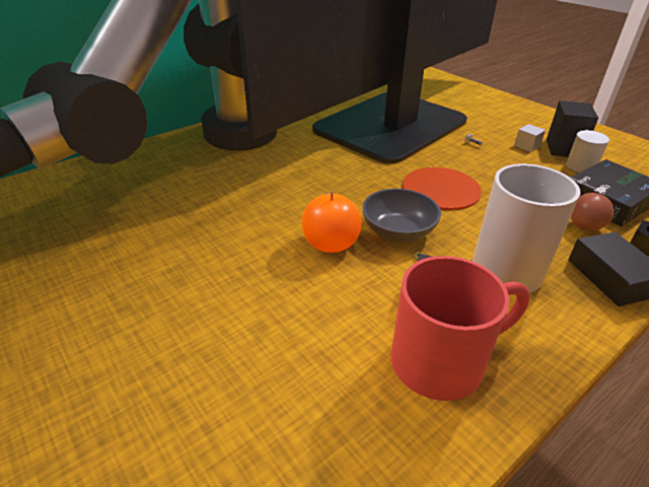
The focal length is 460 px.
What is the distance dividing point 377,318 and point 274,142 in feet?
1.229

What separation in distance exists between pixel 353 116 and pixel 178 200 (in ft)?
1.078

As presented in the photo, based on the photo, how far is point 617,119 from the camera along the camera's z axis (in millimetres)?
2312

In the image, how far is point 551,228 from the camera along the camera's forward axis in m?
0.399

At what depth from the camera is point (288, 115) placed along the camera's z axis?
22.13 inches

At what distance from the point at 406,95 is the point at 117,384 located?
542 mm

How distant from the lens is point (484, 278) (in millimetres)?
355

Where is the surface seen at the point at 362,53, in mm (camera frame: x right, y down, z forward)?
(50, -252, 612)

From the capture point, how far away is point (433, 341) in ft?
1.047

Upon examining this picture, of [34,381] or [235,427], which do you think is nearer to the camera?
[235,427]

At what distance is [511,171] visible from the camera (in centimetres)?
43.9

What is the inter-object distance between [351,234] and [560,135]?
38.6cm

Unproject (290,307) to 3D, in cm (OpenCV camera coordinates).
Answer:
(-3.2, 6.0, 43.1)

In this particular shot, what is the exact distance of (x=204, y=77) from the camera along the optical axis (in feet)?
2.482

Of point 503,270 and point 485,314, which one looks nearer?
point 485,314

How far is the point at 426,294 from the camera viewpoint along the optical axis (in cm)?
38.5
